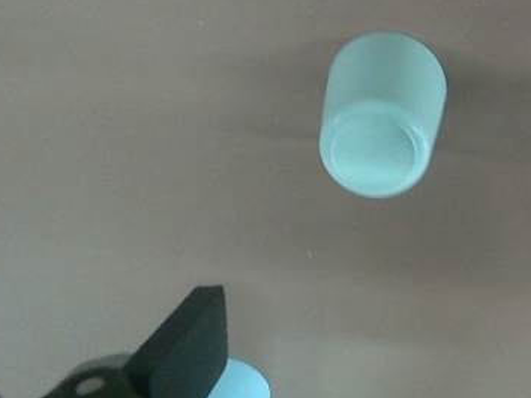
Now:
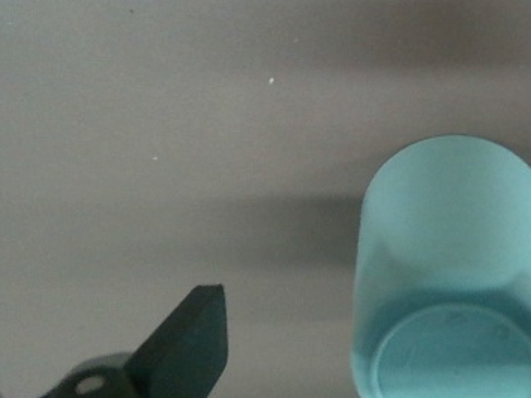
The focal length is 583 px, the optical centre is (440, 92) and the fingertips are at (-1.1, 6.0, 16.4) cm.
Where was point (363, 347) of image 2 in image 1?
[327, 133]
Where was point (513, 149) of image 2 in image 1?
[433, 50]
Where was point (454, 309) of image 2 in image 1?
[377, 120]
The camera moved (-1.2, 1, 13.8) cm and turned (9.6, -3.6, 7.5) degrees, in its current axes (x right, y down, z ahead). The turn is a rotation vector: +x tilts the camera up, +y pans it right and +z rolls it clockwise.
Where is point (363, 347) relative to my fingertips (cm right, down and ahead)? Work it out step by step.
In image 1: (327, 133)
Lens distortion: small
Without the rotation = (327, 133) rotated by (-9.6, 3.6, -7.5) degrees = (375, 245)
Shift in y = 245 - 347 = -102 px
Pixels from centre = 245 - 92 = 153 px
Depth = (focal length * move down - pixels from centre * move ahead) / shift = (583 * 1 - 153 * 13.8) / (-102) = (583 - 2111.4) / (-102) = -1528.4 / (-102) = 15.0 cm
Right of the camera = (x - centre x) * depth / focal length = (363 - 440) * 15.0 / 583 = -2.0 cm
Down from the camera = (y - centre y) * depth / focal length = (347 - 92) * 15.0 / 583 = 6.6 cm
From the fingertips = (right, down, depth) - fingertips = (-2.0, 6.6, 15.0) - (-1.1, 6.0, 16.4) = (-0.9, 0.6, -1.4) cm
Would closing now pinch that exact spot? yes
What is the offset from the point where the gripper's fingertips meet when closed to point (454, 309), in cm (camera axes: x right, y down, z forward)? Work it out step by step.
In image 1: (377, 120)
Lens distortion: small
Without the rotation = (377, 120) rotated by (-9.6, 3.6, -7.5) degrees = (424, 225)
Shift in y = 225 - 309 = -84 px
Pixels from centre = 225 - 92 = 133 px
Depth = (focal length * move down - pixels from centre * move ahead) / shift = (583 * 1 - 133 * 13.8) / (-84) = (583 - 1835.4) / (-84) = -1252.4 / (-84) = 14.9 cm
Right of the camera = (x - centre x) * depth / focal length = (454 - 440) * 14.9 / 583 = 0.4 cm
Down from the camera = (y - centre y) * depth / focal length = (309 - 92) * 14.9 / 583 = 5.5 cm
From the fingertips = (right, down, depth) - fingertips = (0.4, 5.5, 14.9) - (-1.1, 6.0, 16.4) = (1.5, -0.5, -1.5) cm
Would closing now pinch that exact spot? yes
